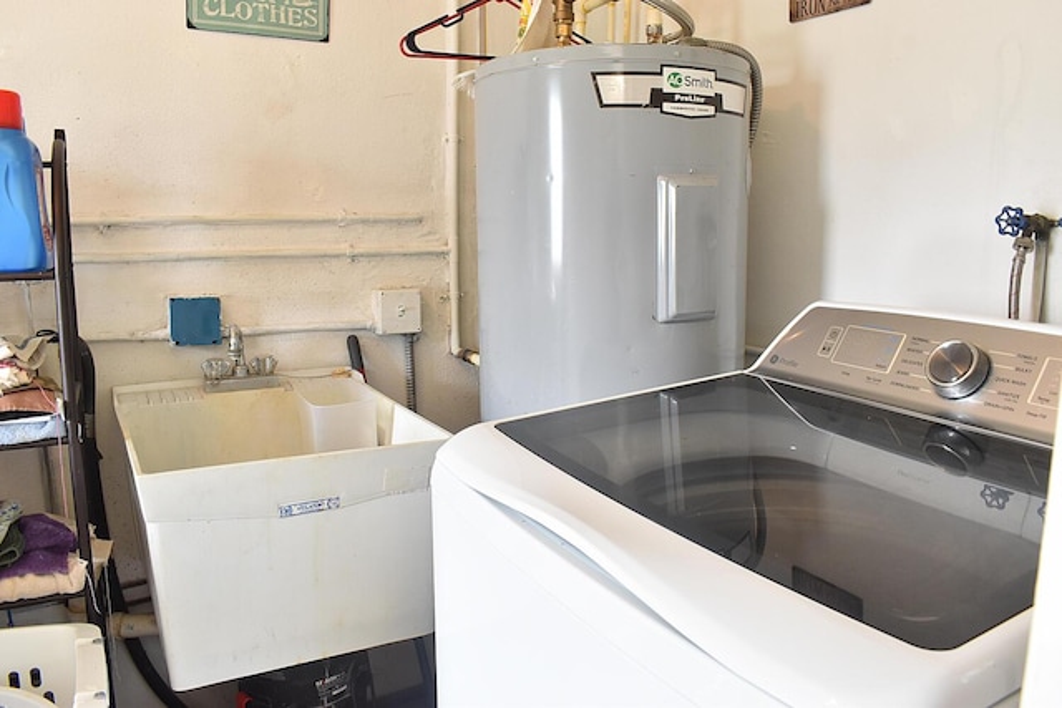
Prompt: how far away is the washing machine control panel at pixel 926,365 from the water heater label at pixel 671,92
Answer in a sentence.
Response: Measured in 3D, the distance from the water heater label at pixel 671,92 to the washing machine control panel at pixel 926,365 is 0.63 meters.

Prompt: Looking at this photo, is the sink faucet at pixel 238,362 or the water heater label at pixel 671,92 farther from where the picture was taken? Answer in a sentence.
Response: Comparing the water heater label at pixel 671,92 and the sink faucet at pixel 238,362, the more distant object is the sink faucet.

